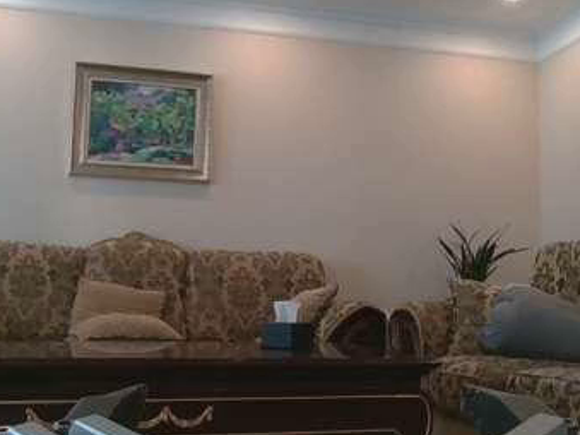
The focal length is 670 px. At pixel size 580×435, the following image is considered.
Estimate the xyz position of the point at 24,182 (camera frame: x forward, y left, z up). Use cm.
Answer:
(369.1, 147.6, 19.3)

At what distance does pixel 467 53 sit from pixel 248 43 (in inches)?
58.19

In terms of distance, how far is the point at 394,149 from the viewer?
167.85 inches

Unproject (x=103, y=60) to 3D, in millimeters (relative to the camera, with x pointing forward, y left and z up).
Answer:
(3895, 1084, 906)

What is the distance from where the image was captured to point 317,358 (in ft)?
5.78

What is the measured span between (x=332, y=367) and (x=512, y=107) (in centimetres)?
329.3

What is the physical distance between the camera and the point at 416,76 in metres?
4.38

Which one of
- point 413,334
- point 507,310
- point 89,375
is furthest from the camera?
point 413,334

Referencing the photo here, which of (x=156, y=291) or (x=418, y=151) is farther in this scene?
(x=418, y=151)

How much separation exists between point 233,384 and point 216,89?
2.63 meters

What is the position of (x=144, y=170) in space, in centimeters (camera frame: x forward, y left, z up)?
(386.7, 84.2, 26.8)

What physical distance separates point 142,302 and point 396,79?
2.16 meters

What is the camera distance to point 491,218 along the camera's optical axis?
14.306ft

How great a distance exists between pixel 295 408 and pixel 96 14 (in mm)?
2979

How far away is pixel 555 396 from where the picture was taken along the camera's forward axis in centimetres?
186.2

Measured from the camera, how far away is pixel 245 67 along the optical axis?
13.454 feet

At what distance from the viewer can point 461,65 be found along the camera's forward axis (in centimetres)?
447.6

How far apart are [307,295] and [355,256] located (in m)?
0.88

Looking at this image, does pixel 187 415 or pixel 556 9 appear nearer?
pixel 187 415

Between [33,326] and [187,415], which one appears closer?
[187,415]

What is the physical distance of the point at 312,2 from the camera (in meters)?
4.23

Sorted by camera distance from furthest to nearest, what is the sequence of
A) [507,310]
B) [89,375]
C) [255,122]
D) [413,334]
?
[255,122], [413,334], [507,310], [89,375]

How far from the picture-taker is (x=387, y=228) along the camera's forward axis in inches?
164.18
